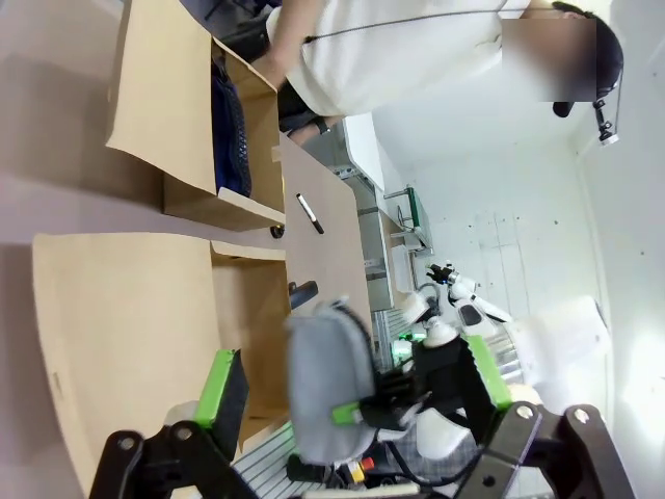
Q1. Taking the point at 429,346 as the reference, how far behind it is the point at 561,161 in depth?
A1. Roughly 282.0 centimeters

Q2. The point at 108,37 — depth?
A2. Roughly 36.7 centimeters

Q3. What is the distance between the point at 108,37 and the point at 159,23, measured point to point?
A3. Roughly 13.1 centimeters

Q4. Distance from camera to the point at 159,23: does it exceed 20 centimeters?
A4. Yes

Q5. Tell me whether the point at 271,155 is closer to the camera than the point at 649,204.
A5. Yes

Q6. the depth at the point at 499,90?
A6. Roughly 259.3 centimeters

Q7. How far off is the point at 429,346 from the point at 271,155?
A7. Roughly 39.5 centimeters

